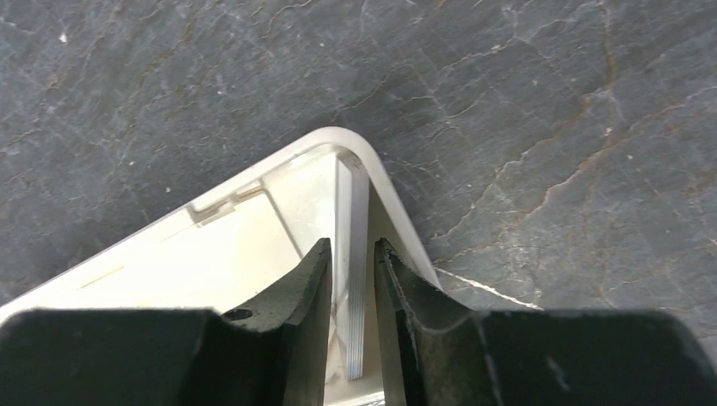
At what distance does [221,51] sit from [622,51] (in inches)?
7.01

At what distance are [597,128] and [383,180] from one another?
0.309 feet

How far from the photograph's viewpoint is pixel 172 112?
0.635ft

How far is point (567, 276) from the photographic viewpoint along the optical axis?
0.172 m

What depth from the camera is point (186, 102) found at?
19.1cm

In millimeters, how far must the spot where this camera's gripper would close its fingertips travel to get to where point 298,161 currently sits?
57

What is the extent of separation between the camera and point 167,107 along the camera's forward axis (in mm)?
194

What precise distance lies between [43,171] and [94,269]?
0.219ft

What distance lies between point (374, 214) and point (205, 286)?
0.371 ft

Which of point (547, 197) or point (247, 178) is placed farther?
point (247, 178)

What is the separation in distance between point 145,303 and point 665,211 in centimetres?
28.0

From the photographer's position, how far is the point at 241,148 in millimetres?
190

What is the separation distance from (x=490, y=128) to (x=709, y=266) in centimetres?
11.2

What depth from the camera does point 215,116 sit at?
18.9 cm

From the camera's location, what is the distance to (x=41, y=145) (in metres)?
0.216

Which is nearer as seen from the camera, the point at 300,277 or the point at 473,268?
the point at 300,277

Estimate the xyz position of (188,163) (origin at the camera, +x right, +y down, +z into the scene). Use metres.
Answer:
(-0.091, -0.022, 0.199)

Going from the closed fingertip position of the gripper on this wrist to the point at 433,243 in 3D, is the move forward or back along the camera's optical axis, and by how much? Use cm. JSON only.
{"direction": "forward", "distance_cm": 3.2}

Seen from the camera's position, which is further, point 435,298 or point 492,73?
point 492,73

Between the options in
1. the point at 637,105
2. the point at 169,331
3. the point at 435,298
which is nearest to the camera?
the point at 169,331

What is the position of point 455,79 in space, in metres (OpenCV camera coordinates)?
(0.044, -0.055, 0.161)

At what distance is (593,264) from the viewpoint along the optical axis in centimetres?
16.8

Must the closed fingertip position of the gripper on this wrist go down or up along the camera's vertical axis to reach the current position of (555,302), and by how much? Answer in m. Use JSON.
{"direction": "down", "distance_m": 0.031}

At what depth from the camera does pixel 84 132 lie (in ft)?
0.682

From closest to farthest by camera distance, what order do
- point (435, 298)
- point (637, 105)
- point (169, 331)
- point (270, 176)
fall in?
point (169, 331)
point (435, 298)
point (637, 105)
point (270, 176)

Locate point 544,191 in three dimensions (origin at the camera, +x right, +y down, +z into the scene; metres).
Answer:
(0.085, -0.006, 0.165)

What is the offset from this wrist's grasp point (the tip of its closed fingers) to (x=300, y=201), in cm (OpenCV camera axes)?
(-2.7, -1.8, 3.7)
